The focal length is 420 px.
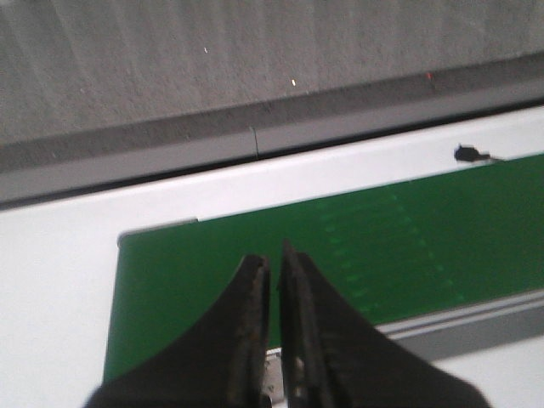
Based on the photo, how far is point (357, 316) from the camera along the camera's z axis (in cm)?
8.2

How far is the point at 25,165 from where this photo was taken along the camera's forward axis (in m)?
0.535

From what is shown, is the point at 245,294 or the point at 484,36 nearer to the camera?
the point at 245,294

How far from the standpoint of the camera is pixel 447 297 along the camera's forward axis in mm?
328

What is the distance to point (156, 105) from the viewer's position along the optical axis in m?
0.523

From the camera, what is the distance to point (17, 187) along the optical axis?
1.824 feet

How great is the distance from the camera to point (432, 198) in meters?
0.412

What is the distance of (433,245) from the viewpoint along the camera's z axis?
36.8cm

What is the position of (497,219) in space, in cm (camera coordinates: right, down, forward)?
(20.5, 3.1, 38.3)

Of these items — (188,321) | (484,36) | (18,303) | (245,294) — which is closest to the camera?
(245,294)

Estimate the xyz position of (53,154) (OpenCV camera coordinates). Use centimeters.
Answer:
(-27.8, -3.9, 53.3)

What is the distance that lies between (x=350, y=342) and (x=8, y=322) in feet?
1.521

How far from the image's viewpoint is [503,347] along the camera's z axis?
366mm

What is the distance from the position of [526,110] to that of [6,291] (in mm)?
734

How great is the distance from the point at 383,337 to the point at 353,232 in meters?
0.318

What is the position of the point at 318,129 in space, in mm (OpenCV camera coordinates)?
(64, -79, 589)

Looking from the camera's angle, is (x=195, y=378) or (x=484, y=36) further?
(x=484, y=36)

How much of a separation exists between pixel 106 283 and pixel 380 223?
0.968 ft

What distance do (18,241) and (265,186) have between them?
313mm

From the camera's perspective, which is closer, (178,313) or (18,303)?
(178,313)

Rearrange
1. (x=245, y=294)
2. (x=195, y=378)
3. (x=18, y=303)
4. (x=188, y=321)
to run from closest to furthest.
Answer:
(x=195, y=378) → (x=245, y=294) → (x=188, y=321) → (x=18, y=303)

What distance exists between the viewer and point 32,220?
1.790 ft

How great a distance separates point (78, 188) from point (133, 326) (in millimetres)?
311
